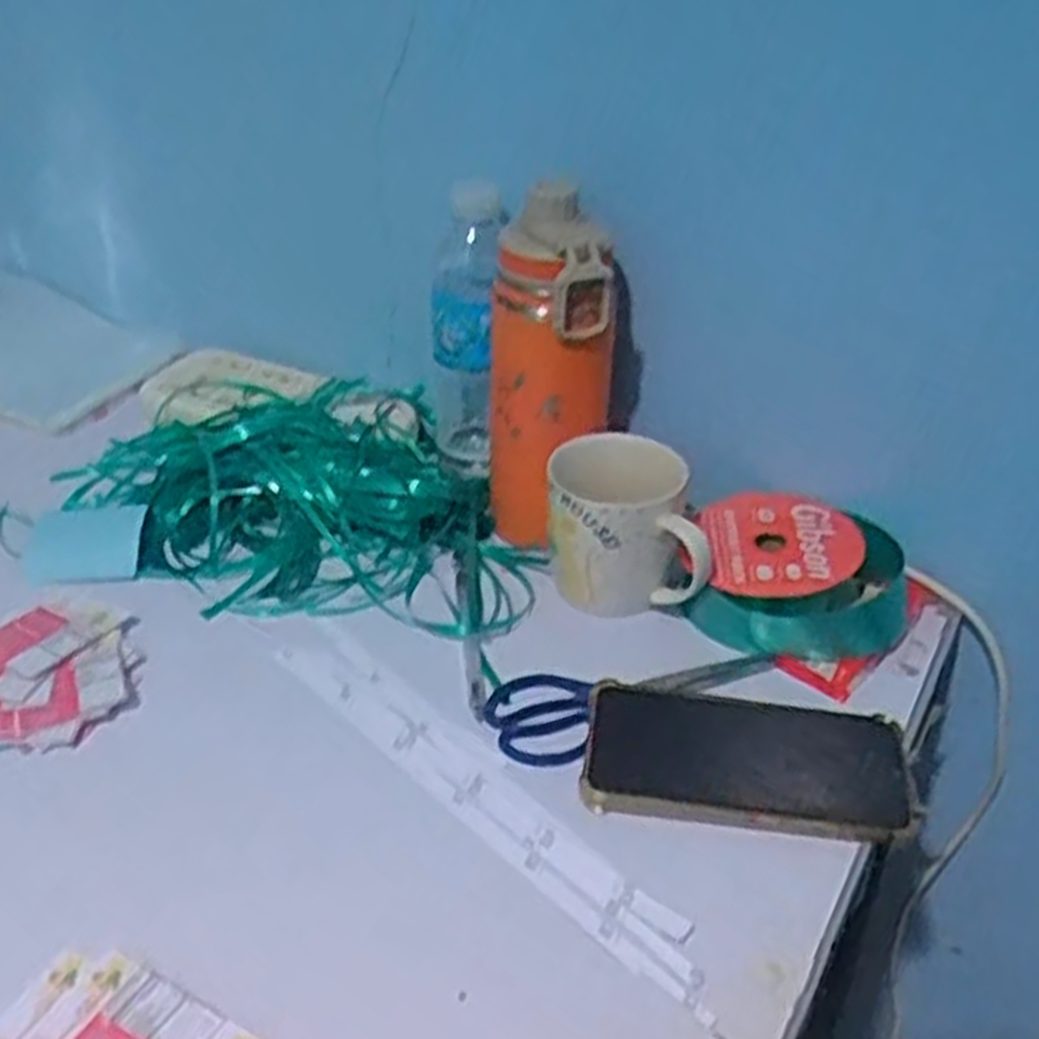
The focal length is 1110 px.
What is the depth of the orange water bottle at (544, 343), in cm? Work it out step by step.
Edge pixels: (555, 182), (544, 545)
True size across the view ≈ 22.8 cm
Size in pixels = √((555 − 544)² + (545 − 182)²) = 363 px
Depth = focal length × true size / size in pixels = 1110 × 22.8 / 363 = 69.7 cm
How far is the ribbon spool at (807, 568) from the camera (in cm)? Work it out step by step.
Edge pixels: (681, 610), (907, 608)
True size across the view ≈ 13.7 cm
Size in pixels = √((907 − 681)² + (610 − 608)²) = 226 px
Depth = focal length × true size / size in pixels = 1110 × 13.7 / 226 = 67.3 cm
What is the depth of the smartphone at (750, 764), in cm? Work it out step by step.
Edge pixels: (586, 748), (914, 786)
True size across the view ≈ 17.2 cm
Size in pixels = √((914 − 586)² + (786 − 748)²) = 330 px
Depth = focal length × true size / size in pixels = 1110 × 17.2 / 330 = 57.9 cm
